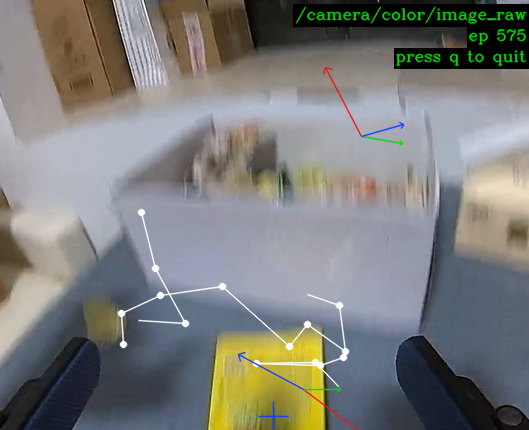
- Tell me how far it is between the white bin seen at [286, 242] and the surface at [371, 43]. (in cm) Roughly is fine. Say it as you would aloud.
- Eighty centimetres
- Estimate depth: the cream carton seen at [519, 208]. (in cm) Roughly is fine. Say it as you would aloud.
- Twenty-seven centimetres
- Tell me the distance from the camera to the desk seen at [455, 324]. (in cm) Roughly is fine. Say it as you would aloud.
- Twenty-seven centimetres
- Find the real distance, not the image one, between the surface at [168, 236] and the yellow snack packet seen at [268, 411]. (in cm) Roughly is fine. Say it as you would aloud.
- Eighteen centimetres
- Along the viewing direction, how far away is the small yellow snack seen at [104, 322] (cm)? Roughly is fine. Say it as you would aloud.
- Thirty-one centimetres
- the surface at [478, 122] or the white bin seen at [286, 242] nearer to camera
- The white bin seen at [286, 242]
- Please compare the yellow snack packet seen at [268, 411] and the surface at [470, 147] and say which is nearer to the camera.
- The yellow snack packet seen at [268, 411]
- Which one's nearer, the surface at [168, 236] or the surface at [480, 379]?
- The surface at [480, 379]
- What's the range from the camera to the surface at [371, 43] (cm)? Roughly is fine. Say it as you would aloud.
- Eighty-five centimetres
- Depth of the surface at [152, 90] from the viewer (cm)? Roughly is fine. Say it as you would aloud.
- Seventy-five centimetres
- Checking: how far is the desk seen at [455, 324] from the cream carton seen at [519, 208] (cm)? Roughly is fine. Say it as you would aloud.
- Thirteen centimetres
